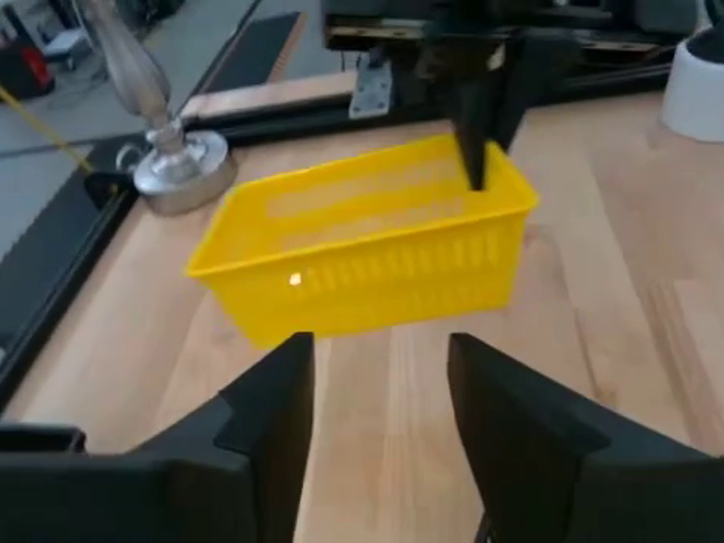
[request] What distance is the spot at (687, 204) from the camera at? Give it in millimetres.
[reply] approximately 429 millimetres
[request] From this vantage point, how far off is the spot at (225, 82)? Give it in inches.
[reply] approximately 109.4 inches
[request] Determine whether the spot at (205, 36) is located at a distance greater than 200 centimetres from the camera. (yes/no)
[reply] yes
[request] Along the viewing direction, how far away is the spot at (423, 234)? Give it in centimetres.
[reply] approximately 20.3 centimetres
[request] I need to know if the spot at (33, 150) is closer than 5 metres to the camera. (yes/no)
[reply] yes
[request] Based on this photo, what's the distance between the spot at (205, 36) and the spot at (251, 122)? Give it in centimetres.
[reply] approximately 336.3 centimetres
